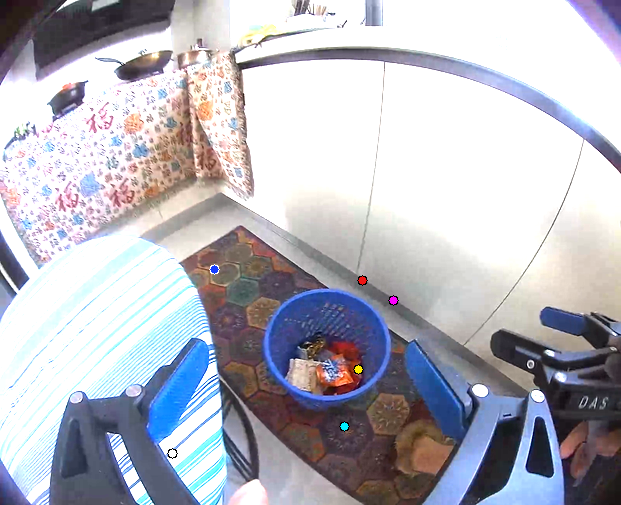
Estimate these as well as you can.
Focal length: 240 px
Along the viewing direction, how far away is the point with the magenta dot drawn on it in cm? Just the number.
71.9

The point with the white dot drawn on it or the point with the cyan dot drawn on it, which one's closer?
point with the white dot drawn on it

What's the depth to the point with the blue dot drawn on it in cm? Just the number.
93.9

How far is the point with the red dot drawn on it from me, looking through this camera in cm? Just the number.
80.9

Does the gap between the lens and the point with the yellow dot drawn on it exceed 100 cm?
no

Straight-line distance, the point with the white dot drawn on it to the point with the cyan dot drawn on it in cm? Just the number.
51.3

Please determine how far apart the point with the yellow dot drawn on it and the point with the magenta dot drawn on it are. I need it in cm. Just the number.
24.9

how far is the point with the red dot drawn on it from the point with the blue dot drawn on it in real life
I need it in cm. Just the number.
58.9

